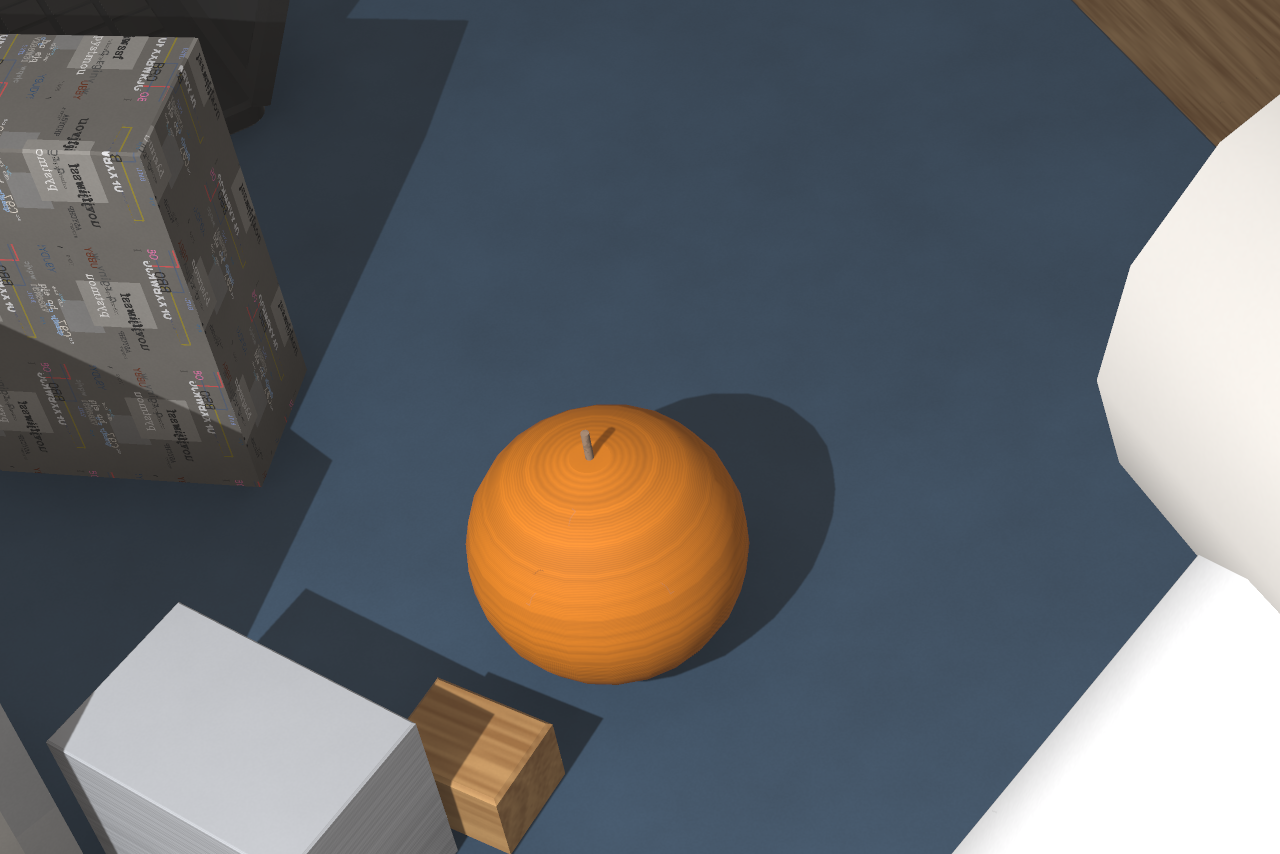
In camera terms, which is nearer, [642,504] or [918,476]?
[642,504]

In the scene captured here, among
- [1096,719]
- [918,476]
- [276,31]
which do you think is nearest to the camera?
[1096,719]

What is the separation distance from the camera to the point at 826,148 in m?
0.85

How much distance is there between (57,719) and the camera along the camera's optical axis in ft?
2.33

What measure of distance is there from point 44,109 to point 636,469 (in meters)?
0.21

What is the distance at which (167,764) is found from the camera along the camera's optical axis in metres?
0.61

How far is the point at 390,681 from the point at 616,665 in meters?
0.09

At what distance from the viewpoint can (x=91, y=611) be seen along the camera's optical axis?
0.74 metres

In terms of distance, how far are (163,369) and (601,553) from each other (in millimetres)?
174

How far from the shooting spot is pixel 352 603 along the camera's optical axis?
0.73 m

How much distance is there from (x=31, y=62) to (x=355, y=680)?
0.21m

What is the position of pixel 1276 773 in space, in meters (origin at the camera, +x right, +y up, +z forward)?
(0.080, -0.043, 0.288)

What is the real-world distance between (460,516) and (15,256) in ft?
0.53

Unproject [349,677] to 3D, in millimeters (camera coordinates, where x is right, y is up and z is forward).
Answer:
(-89, -77, 708)

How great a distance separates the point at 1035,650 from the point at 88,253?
0.31m

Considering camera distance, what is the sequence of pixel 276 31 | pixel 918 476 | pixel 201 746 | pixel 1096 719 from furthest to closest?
1. pixel 276 31
2. pixel 918 476
3. pixel 201 746
4. pixel 1096 719

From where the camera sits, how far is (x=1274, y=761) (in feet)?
0.95

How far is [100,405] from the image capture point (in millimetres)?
749

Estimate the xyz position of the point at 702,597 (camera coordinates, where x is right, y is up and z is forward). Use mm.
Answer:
(18, -48, 653)

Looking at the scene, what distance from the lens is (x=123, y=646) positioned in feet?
2.39

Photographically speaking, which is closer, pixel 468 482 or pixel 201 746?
pixel 201 746

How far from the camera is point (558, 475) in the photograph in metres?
0.65

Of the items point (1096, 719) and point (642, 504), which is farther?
point (642, 504)
